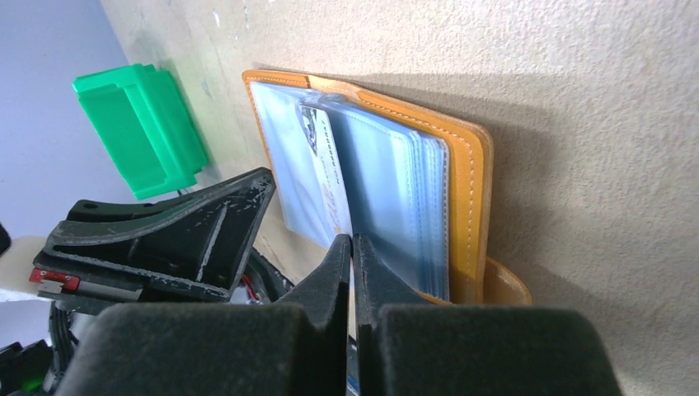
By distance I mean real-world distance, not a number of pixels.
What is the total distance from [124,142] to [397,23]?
0.466 meters

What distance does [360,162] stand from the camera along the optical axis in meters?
0.129

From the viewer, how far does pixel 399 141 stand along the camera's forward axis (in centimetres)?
10.8

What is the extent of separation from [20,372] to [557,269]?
0.316 meters

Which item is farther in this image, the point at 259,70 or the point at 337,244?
the point at 259,70

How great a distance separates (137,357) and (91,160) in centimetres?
68.4

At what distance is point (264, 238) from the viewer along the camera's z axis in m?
0.348

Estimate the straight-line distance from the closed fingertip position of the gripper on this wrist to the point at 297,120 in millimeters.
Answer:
57

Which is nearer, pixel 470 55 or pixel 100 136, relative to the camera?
pixel 470 55

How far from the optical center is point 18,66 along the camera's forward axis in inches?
19.22

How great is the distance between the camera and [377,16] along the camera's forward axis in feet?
0.366

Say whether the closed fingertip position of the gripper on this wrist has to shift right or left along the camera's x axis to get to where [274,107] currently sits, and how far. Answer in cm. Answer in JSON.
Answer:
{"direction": "left", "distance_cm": 3.9}

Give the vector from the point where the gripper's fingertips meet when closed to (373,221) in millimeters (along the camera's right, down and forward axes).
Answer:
(8, -8, -11)

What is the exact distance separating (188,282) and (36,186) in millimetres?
511

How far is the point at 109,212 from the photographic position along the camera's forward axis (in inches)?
8.40

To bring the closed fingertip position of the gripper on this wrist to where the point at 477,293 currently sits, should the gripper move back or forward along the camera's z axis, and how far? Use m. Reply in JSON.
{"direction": "back", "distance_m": 0.035}

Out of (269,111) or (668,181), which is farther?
(269,111)

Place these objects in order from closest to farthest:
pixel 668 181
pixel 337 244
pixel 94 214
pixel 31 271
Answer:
pixel 668 181 → pixel 337 244 → pixel 31 271 → pixel 94 214

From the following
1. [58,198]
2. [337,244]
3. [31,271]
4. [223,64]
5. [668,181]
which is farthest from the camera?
[58,198]

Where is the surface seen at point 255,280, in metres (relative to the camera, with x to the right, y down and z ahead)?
(-0.113, 0.086, 0.404)

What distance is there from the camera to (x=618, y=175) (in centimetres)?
7.8

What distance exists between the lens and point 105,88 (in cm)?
32.7

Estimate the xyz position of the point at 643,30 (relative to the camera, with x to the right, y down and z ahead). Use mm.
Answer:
(52, -31, 64)

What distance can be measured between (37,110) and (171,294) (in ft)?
1.646

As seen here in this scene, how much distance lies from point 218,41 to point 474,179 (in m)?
0.192

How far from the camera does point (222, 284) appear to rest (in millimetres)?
227

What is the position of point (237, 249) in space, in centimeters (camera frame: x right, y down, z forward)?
(-7.7, 2.9, 23.2)
